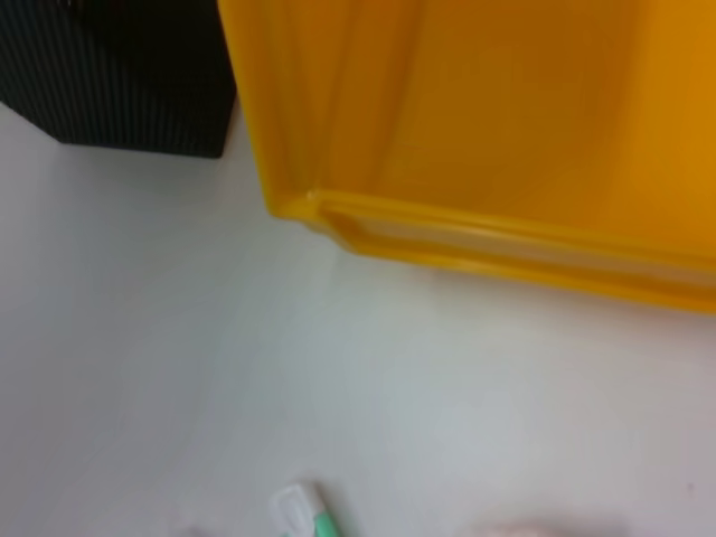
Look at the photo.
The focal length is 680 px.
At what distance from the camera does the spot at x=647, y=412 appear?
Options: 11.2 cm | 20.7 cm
20.7 cm
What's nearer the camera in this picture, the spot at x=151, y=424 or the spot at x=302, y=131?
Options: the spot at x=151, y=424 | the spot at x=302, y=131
the spot at x=302, y=131
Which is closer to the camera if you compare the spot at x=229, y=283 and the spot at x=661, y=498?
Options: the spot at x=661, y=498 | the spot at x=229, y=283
the spot at x=661, y=498
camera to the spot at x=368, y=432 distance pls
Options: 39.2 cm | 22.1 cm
22.1 cm
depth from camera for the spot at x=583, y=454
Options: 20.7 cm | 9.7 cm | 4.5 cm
20.7 cm
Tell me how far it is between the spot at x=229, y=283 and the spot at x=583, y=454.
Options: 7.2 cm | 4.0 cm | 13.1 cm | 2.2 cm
13.1 cm
